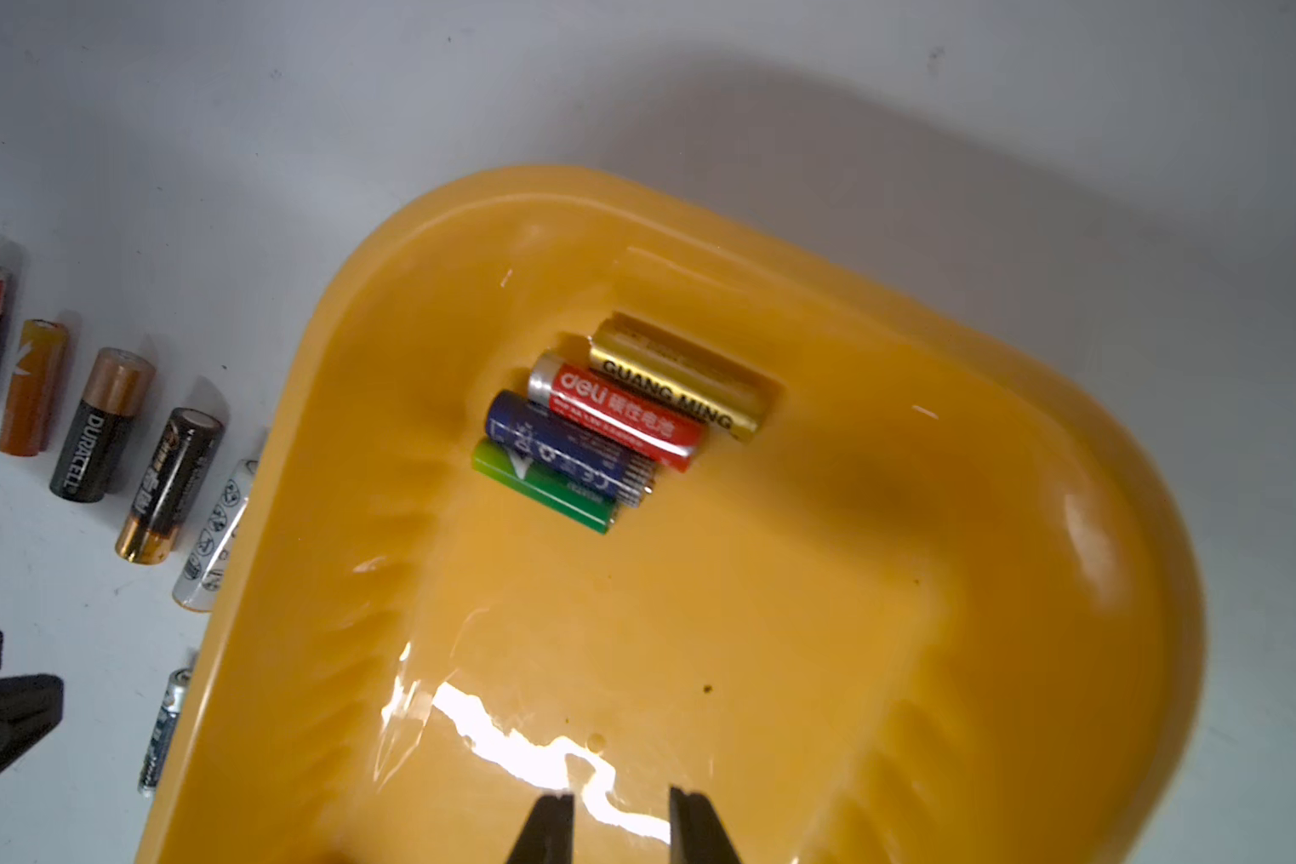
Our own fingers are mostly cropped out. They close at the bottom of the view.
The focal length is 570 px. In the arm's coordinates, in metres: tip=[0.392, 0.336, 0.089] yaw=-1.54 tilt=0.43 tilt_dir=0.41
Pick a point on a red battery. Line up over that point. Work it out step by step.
Red battery: at (580, 397)
Going straight down, the gripper lands at: (653, 670)
Gap right in the picture ≈ -0.018 m
Gap up in the picture ≈ 0.072 m
Picture right, in the arm's axes = (cos(yaw), sin(yaw)) = (cos(-1.54), sin(-1.54)) = (0.031, -1.000)
Picture up, in the arm's axes = (-sin(yaw), cos(yaw)) = (1.000, 0.031)
Move = gap right · picture right + gap up · picture up = -0.018 · (0.031, -1.000) + 0.072 · (1.000, 0.031) = (0.071, 0.020) m
Goal = tip + move = (0.392, 0.336) + (0.071, 0.020) = (0.463, 0.356) m
Length of the move = √(0.071² + 0.020²) = 0.074 m
Lined up before moving (within 0.02 m)? 0.074 ≥ 0.02, so no
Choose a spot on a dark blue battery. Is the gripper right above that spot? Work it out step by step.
Dark blue battery: at (614, 471)
Going straight down, the gripper lands at: (653, 670)
Gap right in the picture ≈ -0.009 m
Gap up in the picture ≈ 0.053 m
Picture right, in the arm's axes = (cos(yaw), sin(yaw)) = (cos(-1.54), sin(-1.54)) = (0.031, -1.000)
Picture up, in the arm's axes = (-sin(yaw), cos(yaw)) = (1.000, 0.031)
Move = gap right · picture right + gap up · picture up = -0.009 · (0.031, -1.000) + 0.053 · (1.000, 0.031) = (0.053, 0.011) m
Goal = tip + move = (0.392, 0.336) + (0.053, 0.011) = (0.445, 0.347) m
Length of the move = √(0.053² + 0.011²) = 0.054 m
Lined up (within 0.02 m)? 0.054 ≥ 0.02, so no
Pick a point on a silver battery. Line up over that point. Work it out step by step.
Silver battery: at (195, 592)
Going straight down, the gripper lands at: (653, 670)
Gap right in the picture ≈ -0.150 m
Gap up in the picture ≈ 0.015 m
Picture right, in the arm's axes = (cos(yaw), sin(yaw)) = (cos(-1.54), sin(-1.54)) = (0.031, -1.000)
Picture up, in the arm's axes = (-sin(yaw), cos(yaw)) = (1.000, 0.031)
Move = gap right · picture right + gap up · picture up = -0.150 · (0.031, -1.000) + 0.015 · (1.000, 0.031) = (0.010, 0.150) m
Goal = tip + move = (0.392, 0.336) + (0.010, 0.150) = (0.402, 0.486) m
Length of the move = √(0.010² + 0.150²) = 0.150 m
Lined up before moving (within 0.02 m)? 0.150 ≥ 0.02, so no
